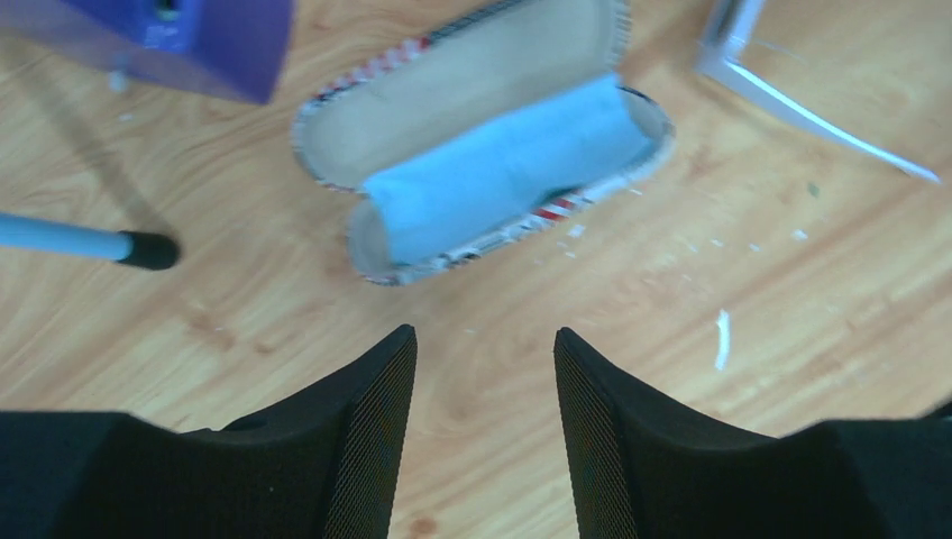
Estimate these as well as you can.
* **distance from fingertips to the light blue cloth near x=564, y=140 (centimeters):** 12.9
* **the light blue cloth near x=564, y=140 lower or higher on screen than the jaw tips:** higher
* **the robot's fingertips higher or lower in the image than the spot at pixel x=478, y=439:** higher
